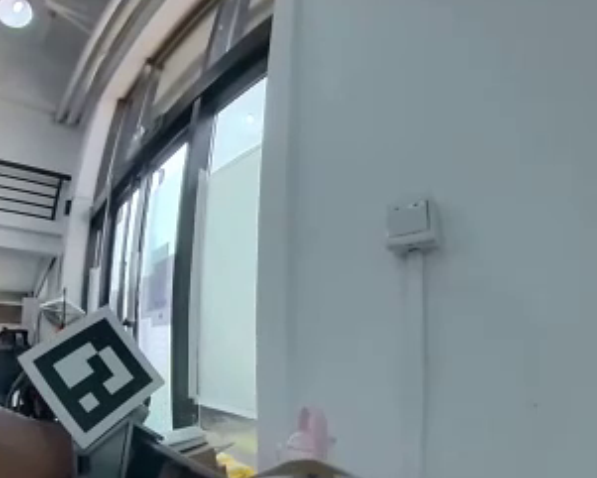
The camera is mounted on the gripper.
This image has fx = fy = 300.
what depth is point (98, 411) at About 0.136 metres
How far is point (560, 106) from me, looking through this camera? About 0.398 metres
What's the range from the camera to point (391, 429)? About 0.416 metres
How far off is point (145, 221) from whoever took this picture? About 2.137 metres
what's the real distance point (560, 106) to point (296, 121) About 0.577 metres
quick q: point (223, 159) farther from cam than point (296, 121)? Yes
